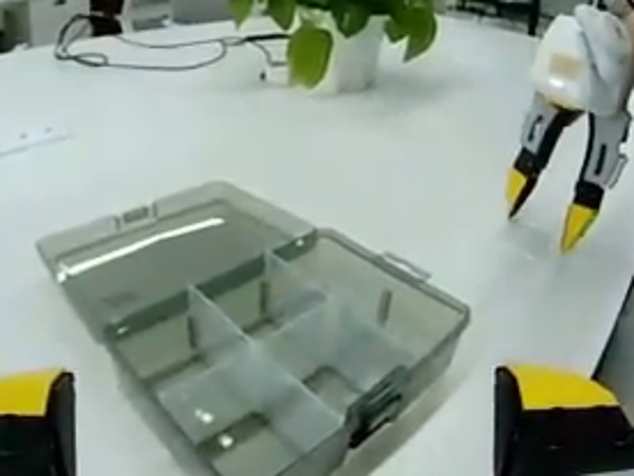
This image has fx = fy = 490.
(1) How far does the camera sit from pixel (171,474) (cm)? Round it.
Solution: about 21 centimetres
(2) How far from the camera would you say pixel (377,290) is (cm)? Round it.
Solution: about 30 centimetres
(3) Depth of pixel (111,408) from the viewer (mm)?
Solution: about 232 millimetres
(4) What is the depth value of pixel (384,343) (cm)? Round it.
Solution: about 23 centimetres
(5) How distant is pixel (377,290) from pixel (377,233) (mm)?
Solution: about 115 millimetres
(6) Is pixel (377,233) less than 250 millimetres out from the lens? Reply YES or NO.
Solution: NO
